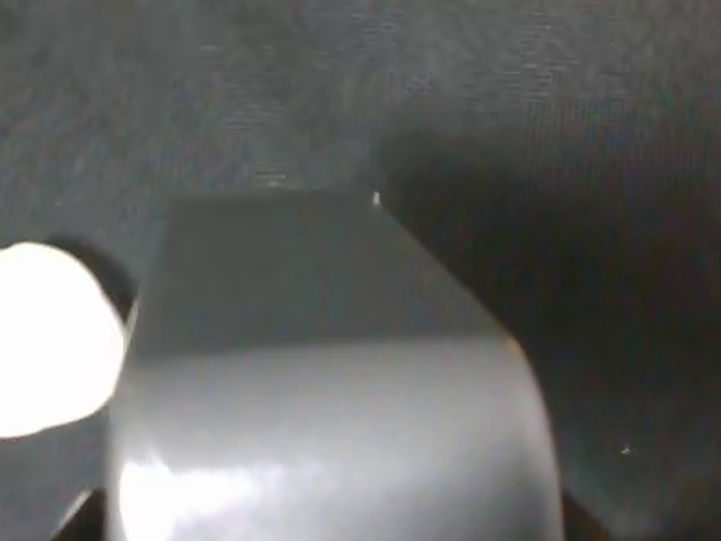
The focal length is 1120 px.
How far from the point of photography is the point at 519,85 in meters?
0.307

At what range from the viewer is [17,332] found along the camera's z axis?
250mm

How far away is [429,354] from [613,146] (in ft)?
0.750

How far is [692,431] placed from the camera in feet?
1.014

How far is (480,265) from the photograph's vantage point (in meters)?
0.302

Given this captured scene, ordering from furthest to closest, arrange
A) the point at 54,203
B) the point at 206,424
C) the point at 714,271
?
the point at 714,271 > the point at 54,203 > the point at 206,424

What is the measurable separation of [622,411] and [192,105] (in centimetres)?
14.1

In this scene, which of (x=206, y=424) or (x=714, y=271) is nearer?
(x=206, y=424)

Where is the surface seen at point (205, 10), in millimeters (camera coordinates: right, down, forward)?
(-41, -69, 293)

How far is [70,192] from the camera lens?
11.25 inches

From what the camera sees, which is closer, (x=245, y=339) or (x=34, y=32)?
(x=245, y=339)

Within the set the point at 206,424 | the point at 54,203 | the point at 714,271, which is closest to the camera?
the point at 206,424

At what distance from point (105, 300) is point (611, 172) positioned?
14.0 cm

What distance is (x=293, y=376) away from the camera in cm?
9.1

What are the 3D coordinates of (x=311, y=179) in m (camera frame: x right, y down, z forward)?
(-0.013, -0.024, 0.296)

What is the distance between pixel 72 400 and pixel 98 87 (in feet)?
0.270

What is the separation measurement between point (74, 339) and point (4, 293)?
20 mm

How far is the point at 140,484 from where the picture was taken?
3.39 inches

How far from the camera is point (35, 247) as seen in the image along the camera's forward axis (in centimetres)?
26.5

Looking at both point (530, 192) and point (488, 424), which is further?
point (530, 192)

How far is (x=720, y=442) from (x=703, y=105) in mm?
91

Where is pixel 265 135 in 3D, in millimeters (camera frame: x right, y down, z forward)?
(-25, -36, 294)

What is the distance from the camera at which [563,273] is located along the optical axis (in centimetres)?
30.6
